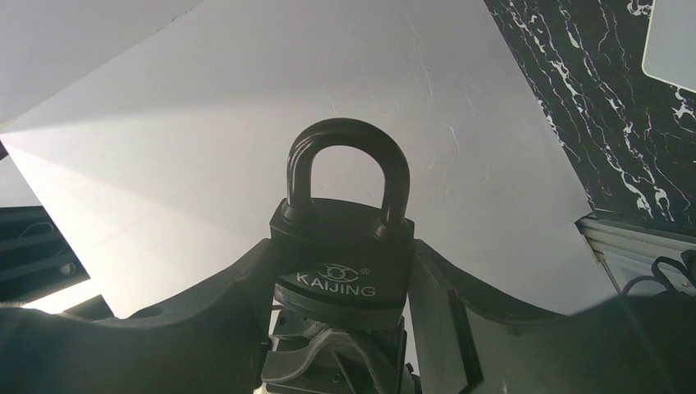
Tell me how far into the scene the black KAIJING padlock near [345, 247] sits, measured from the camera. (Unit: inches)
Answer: approximately 5in
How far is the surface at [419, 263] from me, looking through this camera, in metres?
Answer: approximately 0.12m
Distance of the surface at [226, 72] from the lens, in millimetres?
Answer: approximately 692mm
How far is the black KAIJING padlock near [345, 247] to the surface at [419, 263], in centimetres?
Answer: approximately 3cm
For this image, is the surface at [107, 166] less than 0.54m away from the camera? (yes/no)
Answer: no
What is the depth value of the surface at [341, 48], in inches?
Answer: approximately 27in
